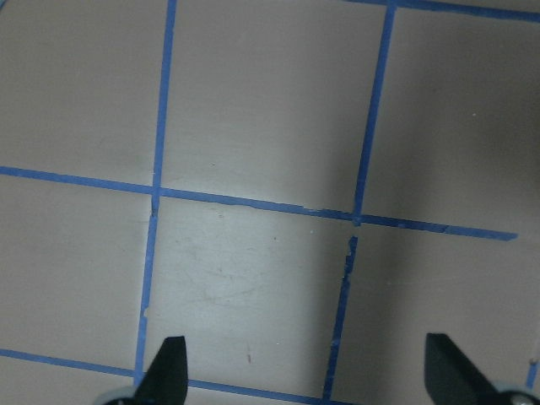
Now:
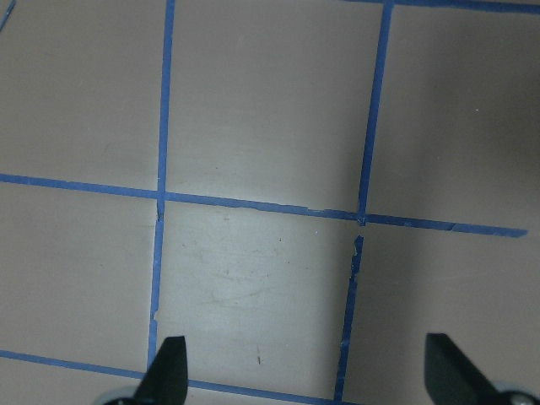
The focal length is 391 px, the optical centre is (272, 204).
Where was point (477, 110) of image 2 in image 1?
[472, 115]
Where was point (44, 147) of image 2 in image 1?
[36, 137]
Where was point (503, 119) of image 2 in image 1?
[497, 125]
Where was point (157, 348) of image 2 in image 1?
[149, 346]
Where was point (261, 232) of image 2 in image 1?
[256, 230]
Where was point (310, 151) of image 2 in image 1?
[308, 150]
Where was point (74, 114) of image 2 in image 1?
[69, 105]
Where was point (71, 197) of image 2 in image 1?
[62, 190]
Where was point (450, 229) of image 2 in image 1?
[443, 231]
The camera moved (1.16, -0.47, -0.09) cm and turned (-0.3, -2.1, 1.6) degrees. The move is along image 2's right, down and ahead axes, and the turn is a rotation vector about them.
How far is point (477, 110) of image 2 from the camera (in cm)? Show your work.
Same point in image 1: (472, 115)
Lens distortion: small
Corrected for the turn = (472, 115) rotated by (0.3, 2.1, -1.6) degrees = (488, 105)
Disparity in x = 488 - 477 = 11 px
Pixels from centre = 488 - 272 = 216 px
Depth = (focal length * move right - pixels from centre * move ahead) / disparity = (391 * 1.16 - 216 * (-0.09)) / 11 = (453.56 - (-19.44)) / 11 = 473 / 11 = 43.0 cm
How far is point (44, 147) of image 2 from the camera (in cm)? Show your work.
Same point in image 1: (36, 137)
Lens distortion: small
Corrected for the turn = (36, 137) rotated by (0.3, 2.1, -1.6) degrees = (53, 143)
Disparity in x = 53 - 44 = 9 px, too small to triangulate
Depth ≈ 46.9 cm
